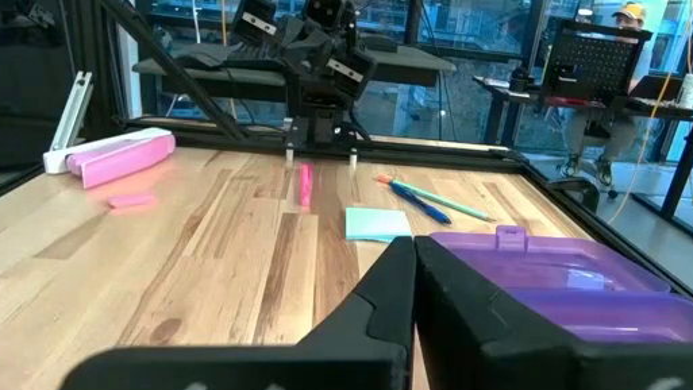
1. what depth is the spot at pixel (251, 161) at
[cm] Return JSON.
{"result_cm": 70.0}
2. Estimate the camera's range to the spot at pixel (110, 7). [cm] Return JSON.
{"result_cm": 64.5}
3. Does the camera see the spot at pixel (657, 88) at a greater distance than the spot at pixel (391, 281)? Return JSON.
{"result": true}
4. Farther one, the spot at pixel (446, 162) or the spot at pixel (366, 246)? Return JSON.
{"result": "spot at pixel (446, 162)"}
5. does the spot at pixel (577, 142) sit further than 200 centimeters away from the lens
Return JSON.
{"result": true}
